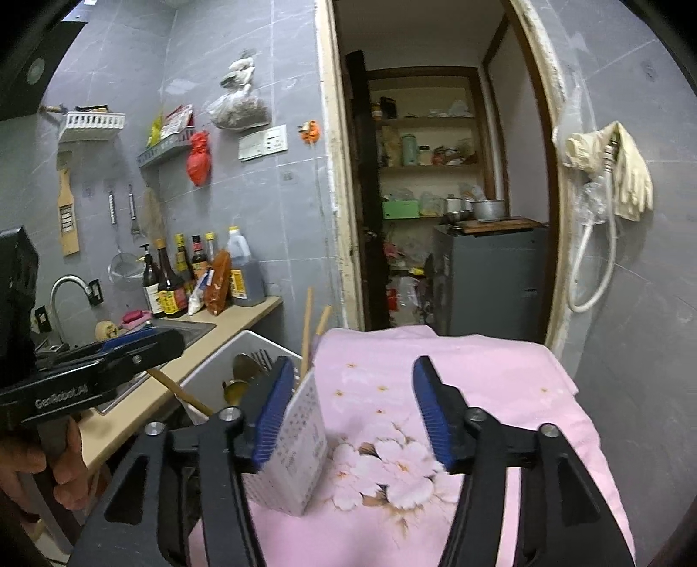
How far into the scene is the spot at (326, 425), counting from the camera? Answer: 0.336 meters
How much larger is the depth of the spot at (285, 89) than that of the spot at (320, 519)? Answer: 0.430 meters
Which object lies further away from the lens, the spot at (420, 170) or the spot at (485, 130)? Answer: the spot at (420, 170)
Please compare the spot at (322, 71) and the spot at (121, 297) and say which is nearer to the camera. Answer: the spot at (322, 71)
